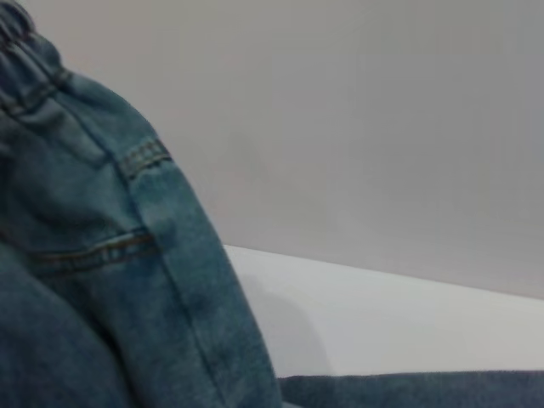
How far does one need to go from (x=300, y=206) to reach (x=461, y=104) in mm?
135

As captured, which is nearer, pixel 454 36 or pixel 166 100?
pixel 454 36

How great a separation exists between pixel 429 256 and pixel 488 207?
5.5 centimetres

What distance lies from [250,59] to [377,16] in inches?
3.37

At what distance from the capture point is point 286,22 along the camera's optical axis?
29.4 cm

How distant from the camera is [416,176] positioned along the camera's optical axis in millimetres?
314

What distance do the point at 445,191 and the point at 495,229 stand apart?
3.8 centimetres

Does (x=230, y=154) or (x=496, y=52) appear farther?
(x=230, y=154)

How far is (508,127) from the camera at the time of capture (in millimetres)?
273

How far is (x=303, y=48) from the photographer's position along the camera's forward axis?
29.9 centimetres

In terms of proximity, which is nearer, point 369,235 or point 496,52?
point 496,52

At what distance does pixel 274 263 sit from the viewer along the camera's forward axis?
0.396m

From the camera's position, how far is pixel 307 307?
34.7 centimetres

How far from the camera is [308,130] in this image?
33.0 centimetres

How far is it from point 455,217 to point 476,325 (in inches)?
2.60

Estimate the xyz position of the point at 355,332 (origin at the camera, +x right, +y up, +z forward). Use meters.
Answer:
(0.048, -0.079, 0.320)

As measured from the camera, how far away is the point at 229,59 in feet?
1.071

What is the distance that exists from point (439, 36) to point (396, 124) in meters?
0.056

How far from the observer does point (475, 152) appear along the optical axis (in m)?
0.289

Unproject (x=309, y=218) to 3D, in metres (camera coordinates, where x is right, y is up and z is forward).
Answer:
(0.023, -0.010, 0.372)

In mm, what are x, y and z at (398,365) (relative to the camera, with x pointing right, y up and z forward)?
(68, -90, 292)
